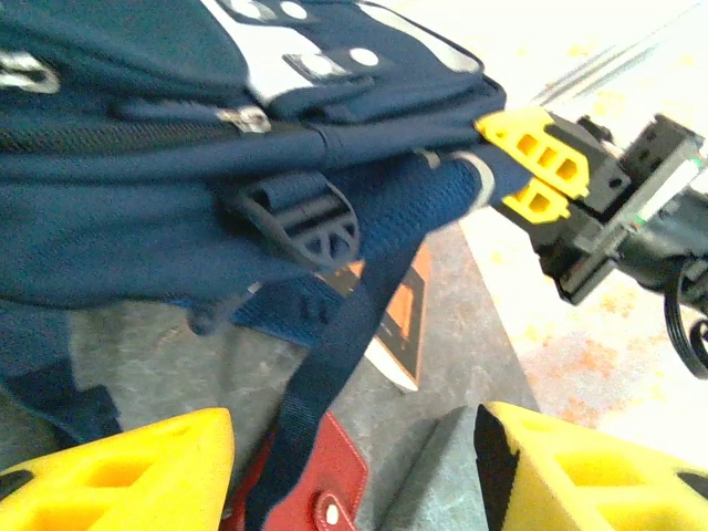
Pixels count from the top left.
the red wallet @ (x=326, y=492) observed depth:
24 cm
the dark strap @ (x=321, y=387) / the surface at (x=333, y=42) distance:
19 cm
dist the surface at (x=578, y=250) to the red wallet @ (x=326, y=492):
20 cm
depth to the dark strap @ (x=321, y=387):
21 cm
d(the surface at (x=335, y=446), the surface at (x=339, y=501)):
3 cm
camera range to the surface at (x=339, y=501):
24 cm
